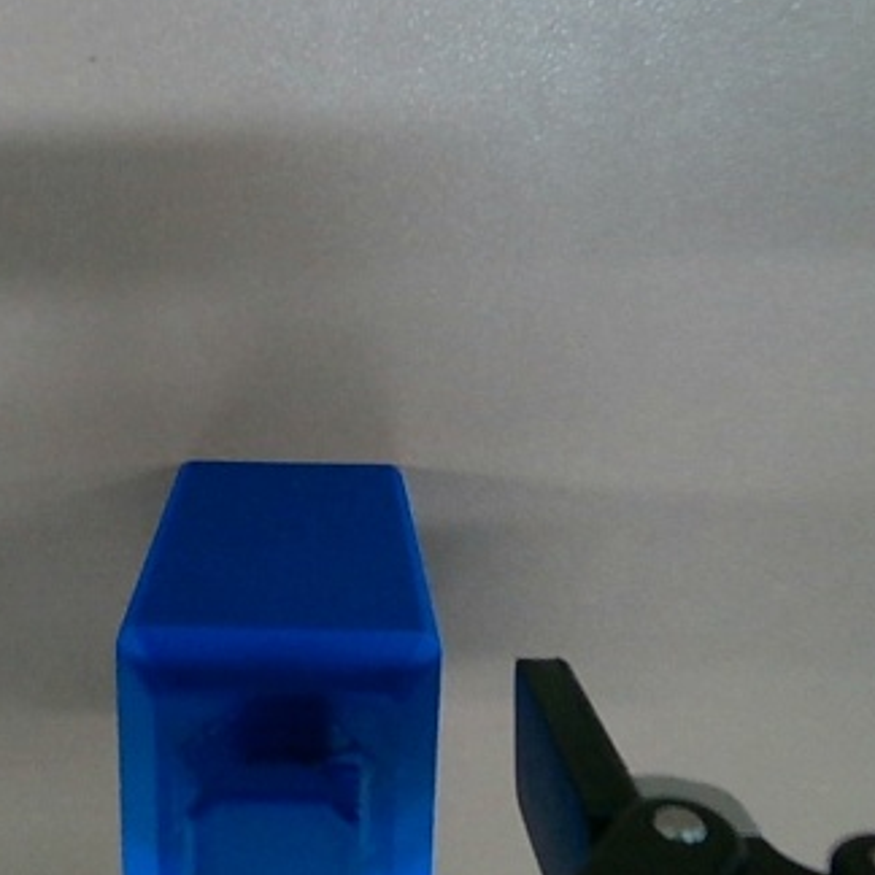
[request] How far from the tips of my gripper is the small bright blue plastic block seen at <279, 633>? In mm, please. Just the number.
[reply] 13
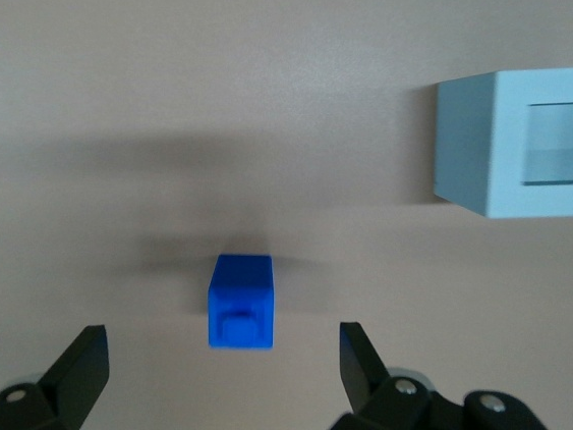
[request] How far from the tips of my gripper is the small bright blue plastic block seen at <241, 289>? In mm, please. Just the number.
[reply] 116
